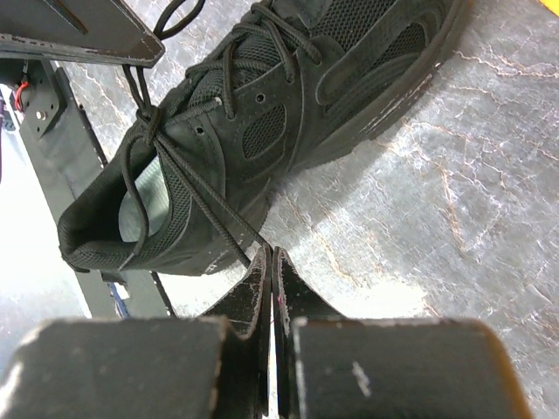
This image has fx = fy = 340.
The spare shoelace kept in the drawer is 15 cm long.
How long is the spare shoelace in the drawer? 15 cm long
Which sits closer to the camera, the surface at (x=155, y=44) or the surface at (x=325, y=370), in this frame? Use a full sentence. The surface at (x=155, y=44) and the surface at (x=325, y=370) differ in depth, and the closer of them is the surface at (x=325, y=370).
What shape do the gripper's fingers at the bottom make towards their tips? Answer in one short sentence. They taper to a narrow point.
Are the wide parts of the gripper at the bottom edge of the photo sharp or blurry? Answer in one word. Blurry
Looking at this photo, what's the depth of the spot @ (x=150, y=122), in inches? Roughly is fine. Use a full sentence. From the viewpoint of this photo, the spot @ (x=150, y=122) is 6 inches away.
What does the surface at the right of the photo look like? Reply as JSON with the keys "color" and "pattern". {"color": "grey", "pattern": "marbled with veins"}
